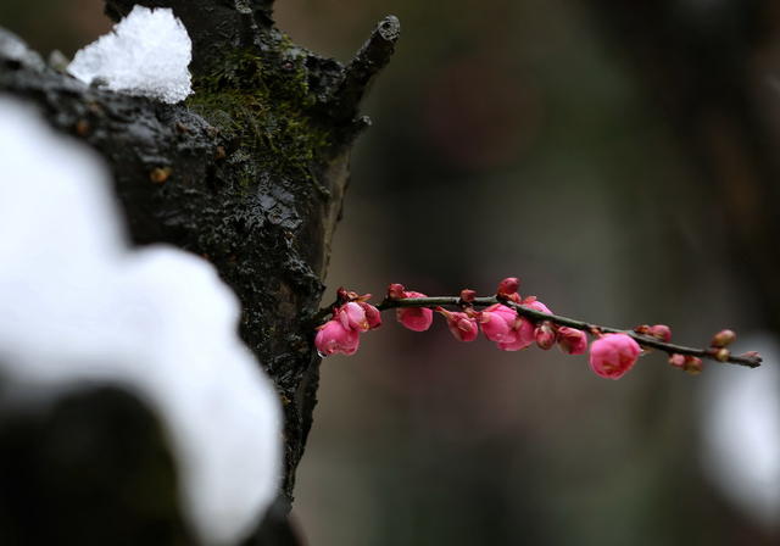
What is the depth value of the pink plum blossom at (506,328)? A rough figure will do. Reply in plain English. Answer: Relative to the camera, the pink plum blossom at (506,328) sits at a depth of 13 inches.
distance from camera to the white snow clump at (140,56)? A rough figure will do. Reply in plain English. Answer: In camera coordinates, the white snow clump at (140,56) has a depth of 12 inches.
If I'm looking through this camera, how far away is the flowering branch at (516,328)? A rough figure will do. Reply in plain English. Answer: The camera is separated from the flowering branch at (516,328) by 13 inches.
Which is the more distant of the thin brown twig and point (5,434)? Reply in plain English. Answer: For the thin brown twig versus point (5,434), the deeper object is the thin brown twig.
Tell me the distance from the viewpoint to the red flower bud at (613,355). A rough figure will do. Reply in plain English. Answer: The range from the camera to the red flower bud at (613,355) is 13 inches.
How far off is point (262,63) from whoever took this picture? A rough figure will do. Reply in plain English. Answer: In camera coordinates, point (262,63) has a depth of 14 inches.
